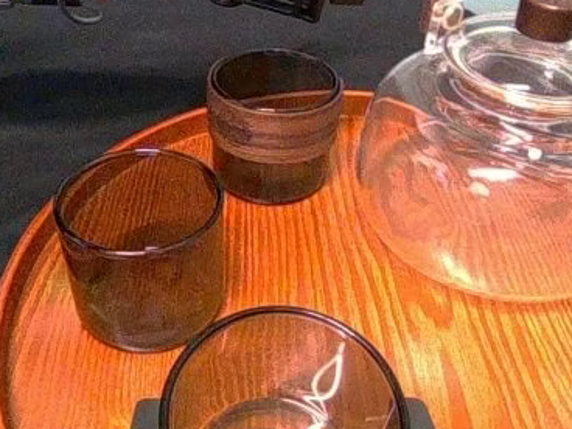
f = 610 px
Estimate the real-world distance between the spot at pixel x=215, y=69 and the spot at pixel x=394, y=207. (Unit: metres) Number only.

0.124

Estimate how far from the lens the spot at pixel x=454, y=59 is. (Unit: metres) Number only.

0.274

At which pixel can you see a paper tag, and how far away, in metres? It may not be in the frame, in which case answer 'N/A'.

N/A

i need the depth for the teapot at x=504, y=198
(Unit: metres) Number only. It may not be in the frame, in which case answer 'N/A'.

0.256

